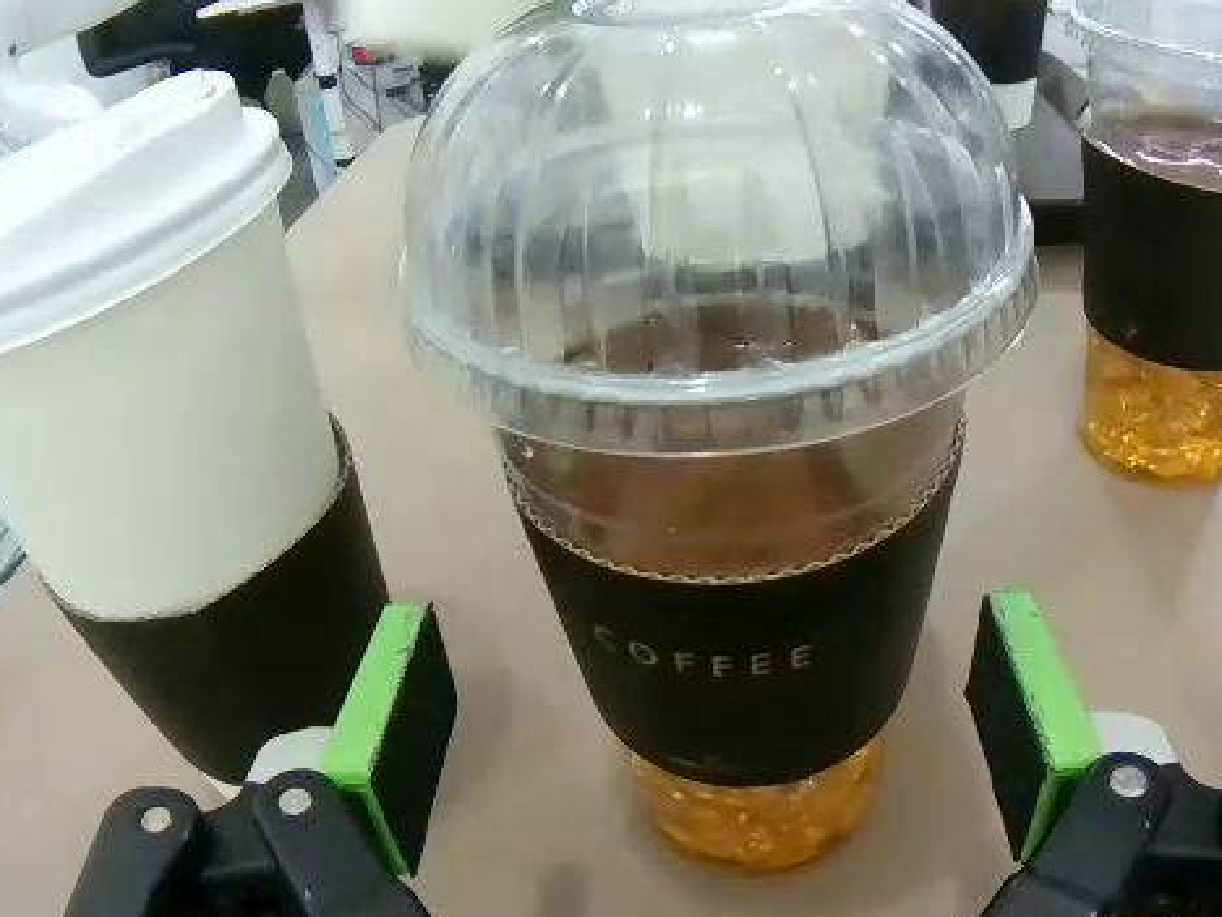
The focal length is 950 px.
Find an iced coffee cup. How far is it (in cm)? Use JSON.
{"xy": [716, 270], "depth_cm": 10.0}
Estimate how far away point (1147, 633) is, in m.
0.239
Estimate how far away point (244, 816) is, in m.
0.088
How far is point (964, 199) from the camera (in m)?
0.107
